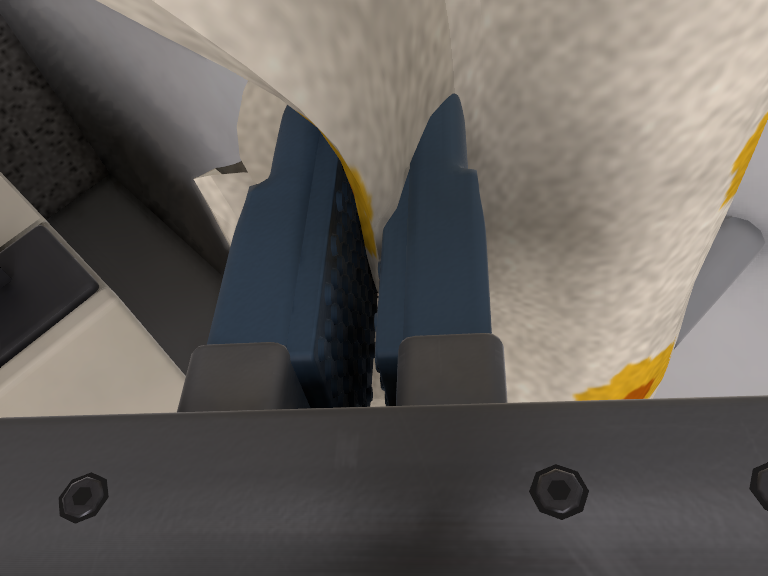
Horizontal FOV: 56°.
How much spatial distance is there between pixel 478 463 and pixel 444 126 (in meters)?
0.056

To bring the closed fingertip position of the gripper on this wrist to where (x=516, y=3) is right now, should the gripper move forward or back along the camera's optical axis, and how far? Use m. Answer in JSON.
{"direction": "back", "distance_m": 0.030}

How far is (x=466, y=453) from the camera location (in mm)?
65

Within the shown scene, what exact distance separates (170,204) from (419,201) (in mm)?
1192

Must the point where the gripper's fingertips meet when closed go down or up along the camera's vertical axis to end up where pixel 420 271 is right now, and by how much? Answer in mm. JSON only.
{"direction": "down", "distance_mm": 19}

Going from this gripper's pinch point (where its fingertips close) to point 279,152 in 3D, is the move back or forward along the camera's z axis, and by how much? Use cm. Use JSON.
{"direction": "back", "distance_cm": 2.3}

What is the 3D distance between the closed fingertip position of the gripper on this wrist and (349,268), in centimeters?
2.9

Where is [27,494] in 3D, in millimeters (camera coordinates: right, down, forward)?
(-34, 19, 69)

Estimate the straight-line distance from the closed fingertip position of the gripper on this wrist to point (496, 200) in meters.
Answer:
0.021

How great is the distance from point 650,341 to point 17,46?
4.422ft

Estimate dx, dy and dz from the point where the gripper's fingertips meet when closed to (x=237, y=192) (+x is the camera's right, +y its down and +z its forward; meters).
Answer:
(-0.035, -0.002, 0.043)

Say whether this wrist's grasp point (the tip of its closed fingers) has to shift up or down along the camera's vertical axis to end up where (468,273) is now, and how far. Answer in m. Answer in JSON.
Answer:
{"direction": "down", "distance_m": 0.019}

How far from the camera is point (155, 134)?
94.4cm

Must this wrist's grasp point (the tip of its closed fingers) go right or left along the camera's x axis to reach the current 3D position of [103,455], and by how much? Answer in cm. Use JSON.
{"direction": "left", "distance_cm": 2.7}

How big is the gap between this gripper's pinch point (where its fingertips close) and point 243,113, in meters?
0.037

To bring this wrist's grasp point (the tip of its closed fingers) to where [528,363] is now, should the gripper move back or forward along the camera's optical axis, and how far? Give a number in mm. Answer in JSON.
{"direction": "forward", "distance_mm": 46}

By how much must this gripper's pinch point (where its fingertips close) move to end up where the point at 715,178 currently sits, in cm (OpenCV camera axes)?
(5.9, 0.1, 0.0)

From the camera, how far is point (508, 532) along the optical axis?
0.060 meters

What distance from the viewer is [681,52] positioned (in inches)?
4.07

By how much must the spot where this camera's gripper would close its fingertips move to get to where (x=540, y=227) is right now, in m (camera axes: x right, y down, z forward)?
(0.029, 0.010, 0.005)
